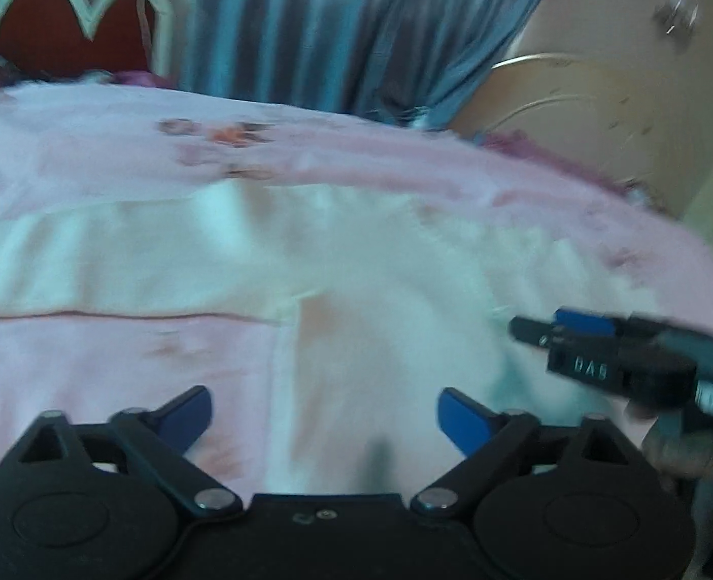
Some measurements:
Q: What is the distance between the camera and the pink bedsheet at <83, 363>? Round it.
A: 6 inches
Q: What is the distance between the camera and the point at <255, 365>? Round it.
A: 8 inches
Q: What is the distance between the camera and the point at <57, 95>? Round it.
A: 14 inches
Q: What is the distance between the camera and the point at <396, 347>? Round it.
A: 9 inches
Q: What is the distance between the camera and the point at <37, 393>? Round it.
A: 5 inches
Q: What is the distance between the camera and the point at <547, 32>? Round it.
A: 49 inches
